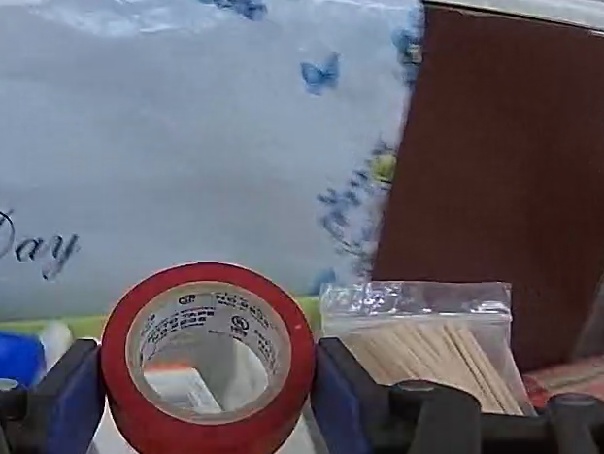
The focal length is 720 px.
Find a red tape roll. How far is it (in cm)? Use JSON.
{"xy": [187, 303], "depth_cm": 15.0}
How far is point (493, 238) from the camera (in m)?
0.396
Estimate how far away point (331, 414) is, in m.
0.125
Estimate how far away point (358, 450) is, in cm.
10.6
